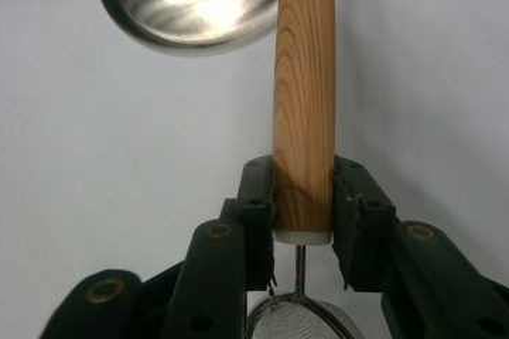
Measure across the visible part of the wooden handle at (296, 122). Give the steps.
Real span: about 2.1 cm
Edges: (273, 122), (334, 122)
Apparent span = 334 - 273 = 61 px
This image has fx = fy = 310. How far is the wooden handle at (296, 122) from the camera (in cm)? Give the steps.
Distance = focal length * real span / apparent span = 310 * 2.1 / 61 = 10.7 cm
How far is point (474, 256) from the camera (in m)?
0.130
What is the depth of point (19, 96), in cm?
19.0
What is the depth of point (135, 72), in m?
0.175
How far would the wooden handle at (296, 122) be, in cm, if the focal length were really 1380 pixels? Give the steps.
Distance = focal length * real span / apparent span = 1380 * 2.1 / 61 = 47.5 cm
